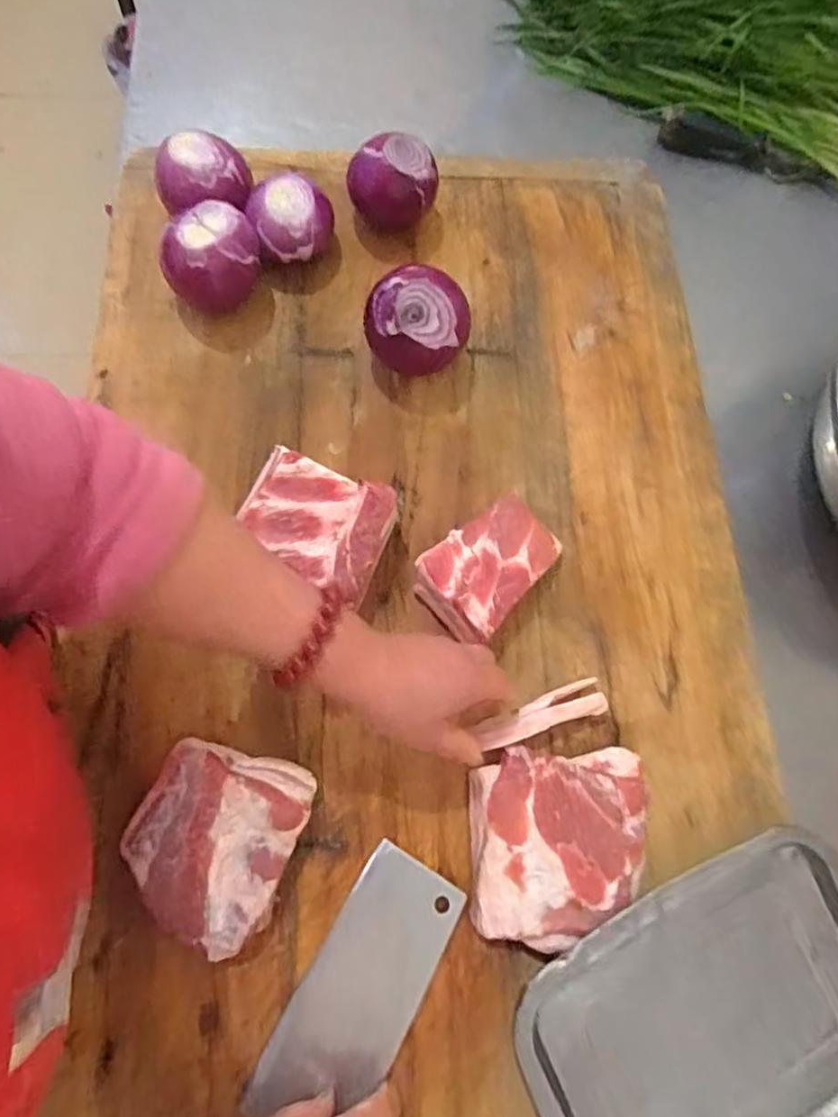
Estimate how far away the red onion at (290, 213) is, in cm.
59.2
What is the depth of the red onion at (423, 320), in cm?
55.7
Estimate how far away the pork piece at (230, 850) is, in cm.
43.2
